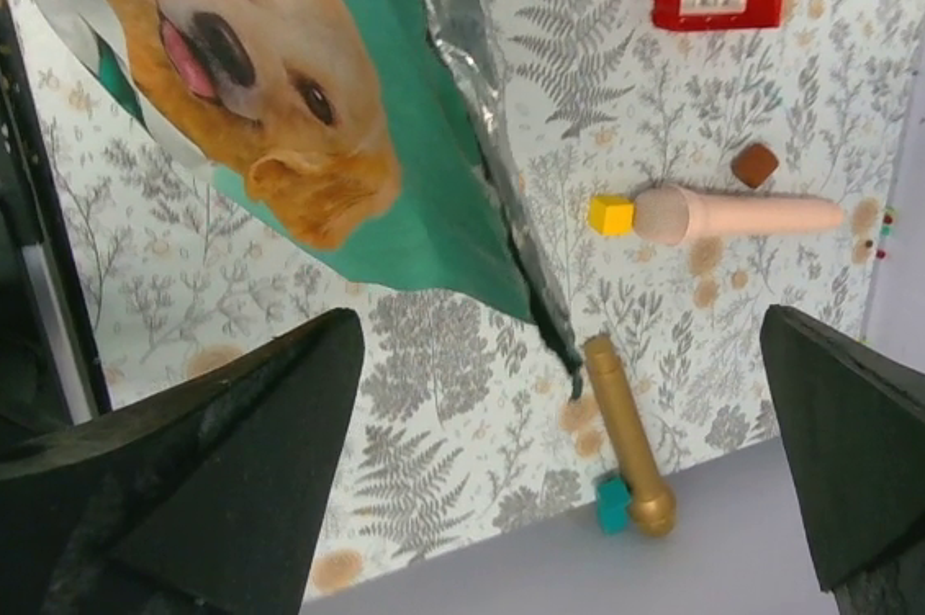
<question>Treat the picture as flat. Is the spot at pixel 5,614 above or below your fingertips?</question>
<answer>The spot at pixel 5,614 appears below the fingertips in the picture.</answer>
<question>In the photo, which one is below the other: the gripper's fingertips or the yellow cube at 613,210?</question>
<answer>In the photo, the gripper's fingertips are below the yellow cube at 613,210.</answer>
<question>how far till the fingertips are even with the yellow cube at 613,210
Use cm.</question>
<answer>Estimated 28.2 cm.</answer>
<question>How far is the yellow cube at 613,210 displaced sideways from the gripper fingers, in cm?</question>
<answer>Approximately 3.7 cm to the right.</answer>
